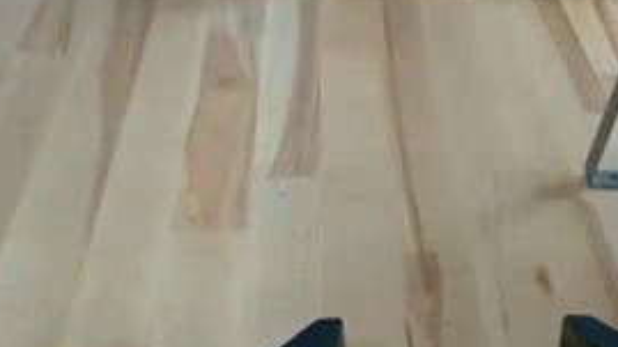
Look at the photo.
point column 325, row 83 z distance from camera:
57.2 cm
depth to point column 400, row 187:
48.4 cm
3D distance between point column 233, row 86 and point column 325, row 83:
6.8 cm
